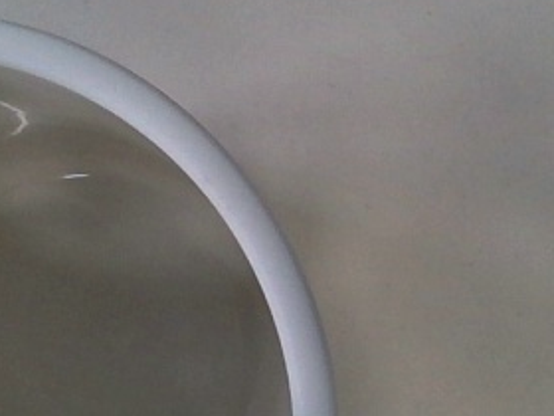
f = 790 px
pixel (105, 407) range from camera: 16.7 centimeters
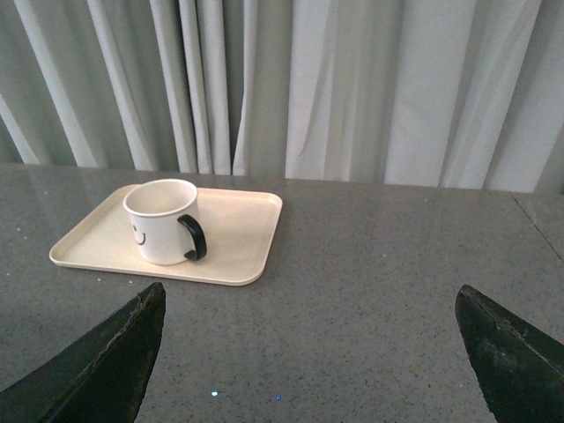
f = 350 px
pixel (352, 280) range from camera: 44.9 centimeters
